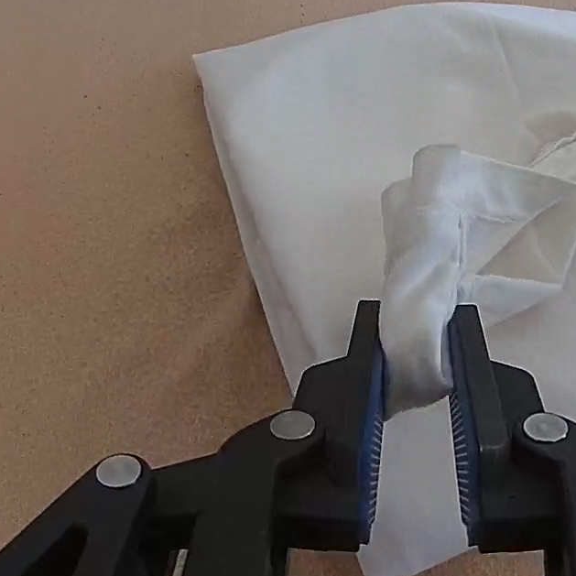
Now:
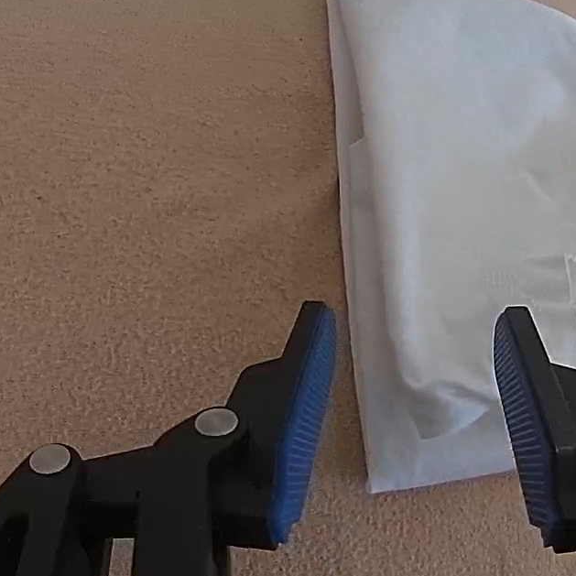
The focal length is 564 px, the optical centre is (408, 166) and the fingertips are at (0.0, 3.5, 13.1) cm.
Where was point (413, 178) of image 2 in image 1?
[318, 256]
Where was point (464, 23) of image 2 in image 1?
[334, 65]
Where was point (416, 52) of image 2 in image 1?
[287, 120]
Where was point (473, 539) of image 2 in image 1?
out of view
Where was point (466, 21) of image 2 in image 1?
[335, 62]
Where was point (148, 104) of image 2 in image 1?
[63, 283]
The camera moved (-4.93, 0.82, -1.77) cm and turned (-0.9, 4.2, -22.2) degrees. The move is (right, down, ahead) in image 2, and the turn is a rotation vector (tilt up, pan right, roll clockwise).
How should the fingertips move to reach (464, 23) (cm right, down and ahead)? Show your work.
Match in image 1: (334, 65)
Lens distortion: small
Corrected for the turn = (334, 65) rotated by (0.9, -4.2, 22.2) degrees = (338, 26)
Parallax in x = 338 - 464 = -126 px
Pixels from centre = 338 - 408 = -70 px
Depth = (focal length * move right - pixels from centre * move ahead) / parallax = (564 * (-4.93) - (-70) * (-1.77)) / (-126) = (-2780.52 - 123.9) / (-126) = -2904.42 / (-126) = 23.1 cm
Right of the camera ≈ 2.3 cm
Down from the camera ≈ -6.0 cm
From the fingertips = (right, down, depth) - fingertips = (2.3, -6.0, 23.1) - (0.0, 3.5, 13.1) = (2.3, -9.5, 10.0) cm
Between the fingers? no
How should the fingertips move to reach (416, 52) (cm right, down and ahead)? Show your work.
Match in image 1: (287, 120)
Lens distortion: small
Corrected for the turn = (287, 120) rotated by (0.9, -4.2, 22.2) degrees = (273, 59)
Parallax in x = 273 - 416 = -143 px
Pixels from centre = 273 - 408 = -135 px
Depth = (focal length * move right - pixels from centre * move ahead) / parallax = (564 * (-4.93) - (-135) * (-1.77)) / (-143) = (-2780.52 - 238.95) / (-143) = -3019.47 / (-143) = 21.1 cm
Right of the camera = (x - centre x) * depth / focal length = (416 - 408) * 21.1 / 564 = 0.3 cm
Down from the camera = (y - centre y) * depth / focal length = (52 - 166) * 21.1 / 564 = -4.3 cm
From the fingertips = (right, down, depth) - fingertips = (0.3, -4.3, 21.1) - (0.0, 3.5, 13.1) = (0.3, -7.8, 8.0) cm
Between the fingers? no
